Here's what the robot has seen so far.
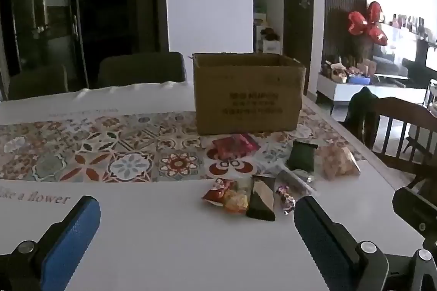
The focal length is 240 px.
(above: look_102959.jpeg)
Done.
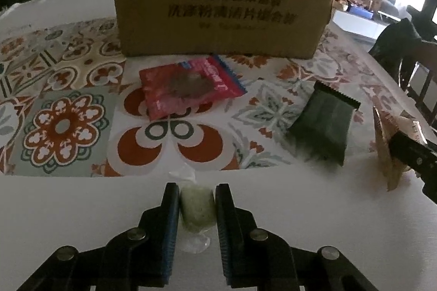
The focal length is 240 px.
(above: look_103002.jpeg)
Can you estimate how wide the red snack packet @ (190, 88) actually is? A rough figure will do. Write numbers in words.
four centimetres
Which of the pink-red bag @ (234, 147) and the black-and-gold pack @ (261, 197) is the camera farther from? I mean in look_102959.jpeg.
the pink-red bag
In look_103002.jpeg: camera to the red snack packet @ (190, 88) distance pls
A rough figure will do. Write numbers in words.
eighteen centimetres
